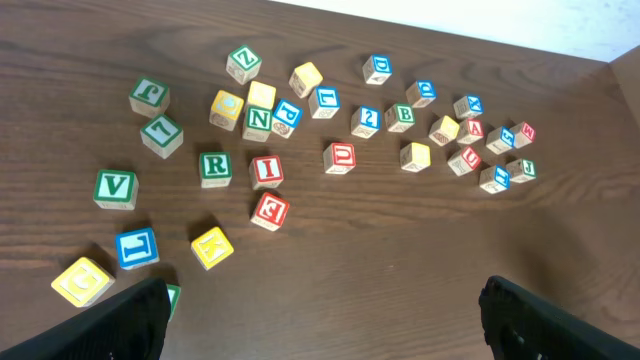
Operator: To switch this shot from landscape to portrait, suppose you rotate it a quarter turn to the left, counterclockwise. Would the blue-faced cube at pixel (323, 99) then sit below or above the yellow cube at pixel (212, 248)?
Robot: Above
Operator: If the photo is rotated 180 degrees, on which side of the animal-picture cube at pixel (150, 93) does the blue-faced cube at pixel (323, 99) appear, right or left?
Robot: Left
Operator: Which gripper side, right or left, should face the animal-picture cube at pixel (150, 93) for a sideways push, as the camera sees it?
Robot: Left
